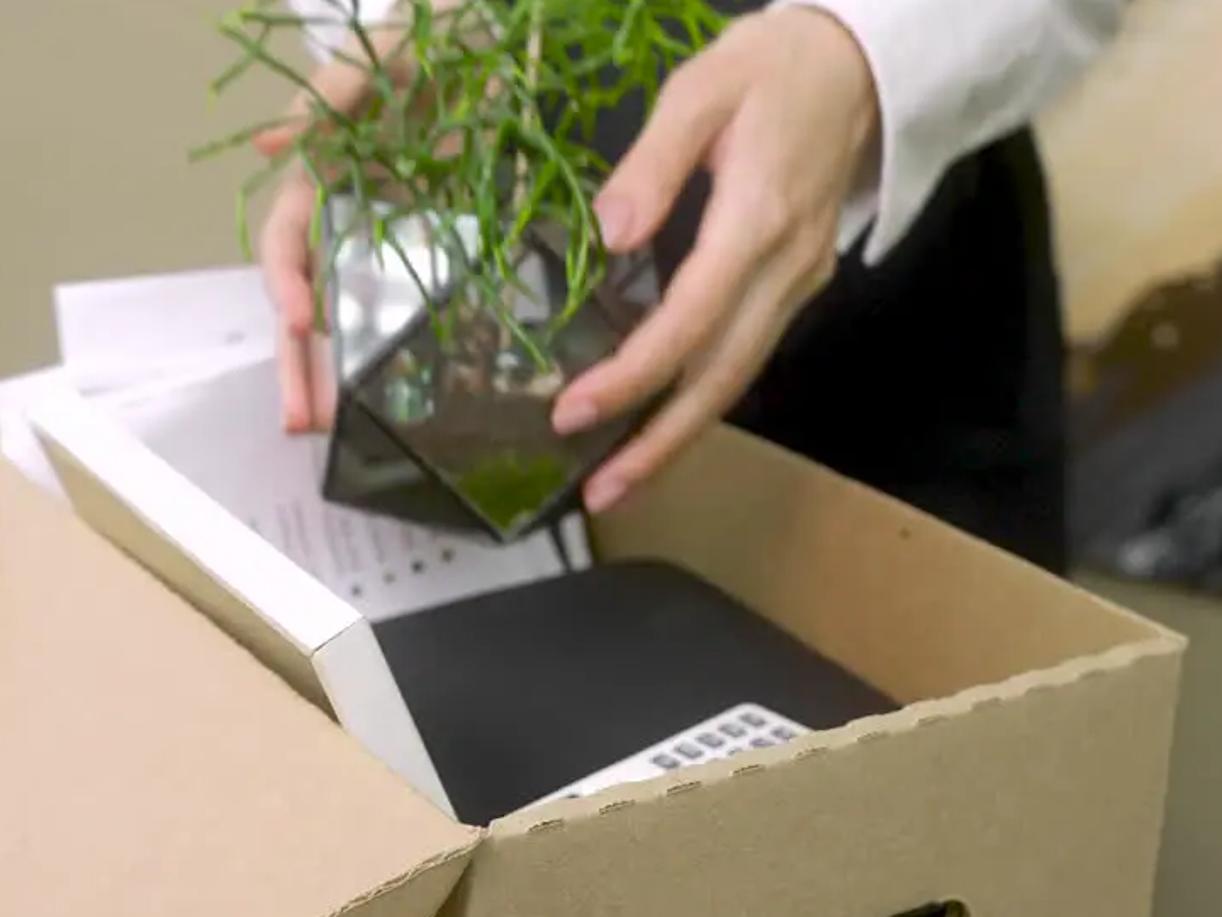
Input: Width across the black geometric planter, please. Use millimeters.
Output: 120 millimeters
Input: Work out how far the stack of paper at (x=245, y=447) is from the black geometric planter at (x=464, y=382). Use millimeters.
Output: 95 millimeters
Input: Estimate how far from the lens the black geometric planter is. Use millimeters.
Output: 784 millimeters
